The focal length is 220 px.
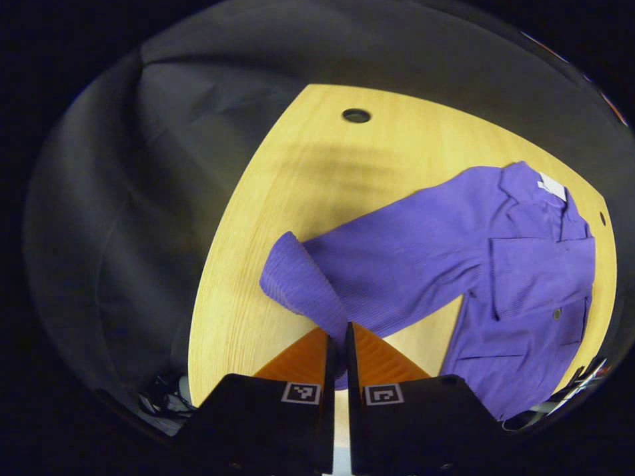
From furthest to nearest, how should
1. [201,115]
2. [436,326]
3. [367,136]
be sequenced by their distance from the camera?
1. [201,115]
2. [367,136]
3. [436,326]

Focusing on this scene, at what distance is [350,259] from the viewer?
0.798 feet

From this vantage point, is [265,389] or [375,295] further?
[375,295]

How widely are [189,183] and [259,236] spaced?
60.2 centimetres

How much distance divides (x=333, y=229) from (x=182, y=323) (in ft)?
2.668

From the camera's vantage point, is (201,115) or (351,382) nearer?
(351,382)

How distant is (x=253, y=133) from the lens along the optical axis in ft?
1.846

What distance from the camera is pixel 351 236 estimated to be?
25.2cm

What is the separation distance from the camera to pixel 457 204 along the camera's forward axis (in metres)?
0.256

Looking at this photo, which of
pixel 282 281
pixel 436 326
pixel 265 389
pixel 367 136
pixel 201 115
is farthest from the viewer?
pixel 201 115

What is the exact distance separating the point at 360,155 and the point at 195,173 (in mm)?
627

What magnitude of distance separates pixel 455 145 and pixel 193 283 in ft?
3.238

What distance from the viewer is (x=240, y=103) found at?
469 millimetres

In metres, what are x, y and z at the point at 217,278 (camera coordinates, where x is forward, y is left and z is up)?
(0.253, 0.133, -0.058)

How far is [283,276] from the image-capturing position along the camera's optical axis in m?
0.150

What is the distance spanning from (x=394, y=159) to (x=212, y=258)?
1.024 ft

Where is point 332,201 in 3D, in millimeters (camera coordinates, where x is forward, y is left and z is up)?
(276, -19, 55)

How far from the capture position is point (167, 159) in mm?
533

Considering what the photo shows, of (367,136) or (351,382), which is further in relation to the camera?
(367,136)

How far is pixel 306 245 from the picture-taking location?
25.1 centimetres

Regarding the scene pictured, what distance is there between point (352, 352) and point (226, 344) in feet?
0.652

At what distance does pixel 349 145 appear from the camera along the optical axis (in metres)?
0.308

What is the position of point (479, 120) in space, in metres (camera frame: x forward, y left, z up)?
(0.324, -0.379, 0.333)
